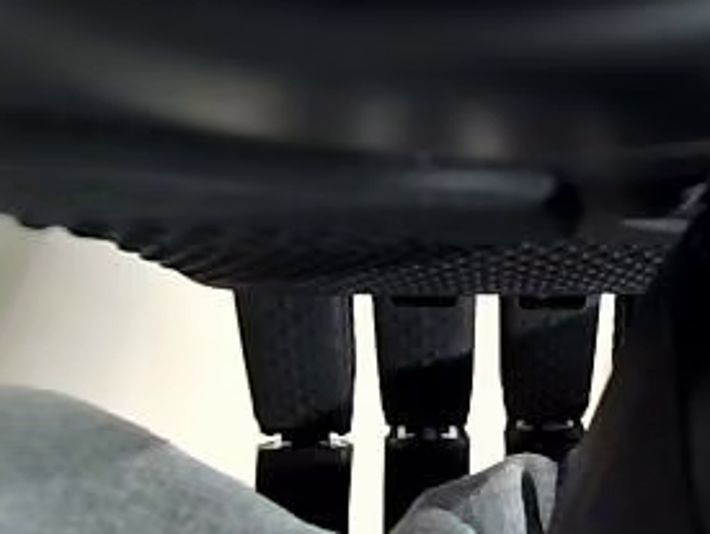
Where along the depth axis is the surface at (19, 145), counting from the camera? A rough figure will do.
approximately 3 in
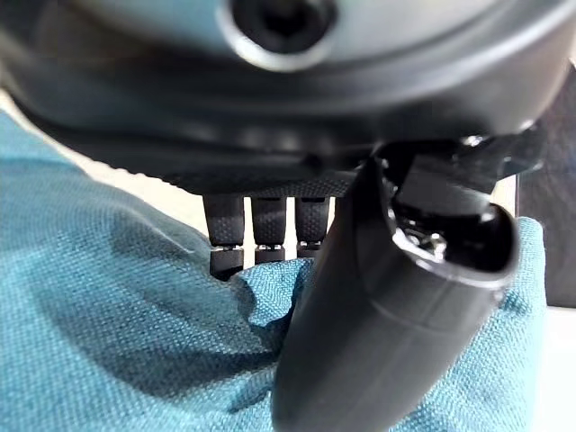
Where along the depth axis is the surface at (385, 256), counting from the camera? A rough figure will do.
approximately 3 in
